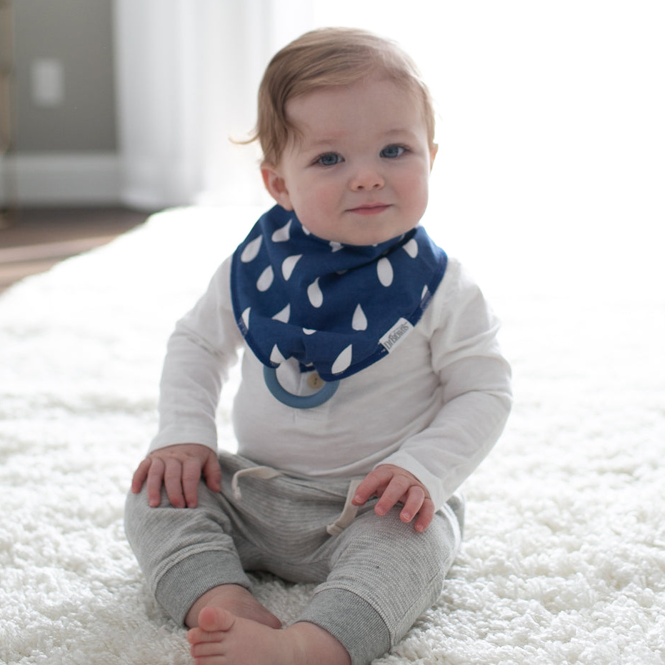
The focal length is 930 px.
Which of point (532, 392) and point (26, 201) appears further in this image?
point (26, 201)

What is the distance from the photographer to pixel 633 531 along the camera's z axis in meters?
0.86

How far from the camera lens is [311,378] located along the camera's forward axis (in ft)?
2.74

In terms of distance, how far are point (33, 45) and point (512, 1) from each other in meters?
1.68

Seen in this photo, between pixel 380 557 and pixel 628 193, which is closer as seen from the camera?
pixel 380 557

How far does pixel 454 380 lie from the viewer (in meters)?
0.82

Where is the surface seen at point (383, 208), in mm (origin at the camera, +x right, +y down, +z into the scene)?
(43, -105, 793)

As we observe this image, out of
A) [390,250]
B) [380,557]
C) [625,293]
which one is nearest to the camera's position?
[380,557]

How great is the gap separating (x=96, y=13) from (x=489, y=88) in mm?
1442

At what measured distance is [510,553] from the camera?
2.72ft

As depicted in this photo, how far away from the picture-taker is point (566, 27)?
269cm

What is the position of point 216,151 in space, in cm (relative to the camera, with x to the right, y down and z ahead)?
(-38, -60, 308)

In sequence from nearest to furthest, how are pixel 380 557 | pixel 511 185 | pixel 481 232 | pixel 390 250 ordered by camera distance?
1. pixel 380 557
2. pixel 390 250
3. pixel 481 232
4. pixel 511 185

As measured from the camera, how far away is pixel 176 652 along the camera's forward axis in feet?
2.23

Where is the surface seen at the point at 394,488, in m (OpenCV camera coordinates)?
(0.05, 0.12, 0.72)

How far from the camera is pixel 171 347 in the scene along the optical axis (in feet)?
3.01

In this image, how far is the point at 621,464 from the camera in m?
1.03

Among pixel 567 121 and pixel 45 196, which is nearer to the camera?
pixel 567 121

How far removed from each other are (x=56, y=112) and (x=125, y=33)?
1.32ft

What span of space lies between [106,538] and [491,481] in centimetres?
40

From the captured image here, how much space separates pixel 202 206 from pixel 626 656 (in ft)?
8.34

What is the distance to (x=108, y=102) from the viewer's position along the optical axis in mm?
3360

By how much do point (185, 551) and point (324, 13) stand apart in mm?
2492
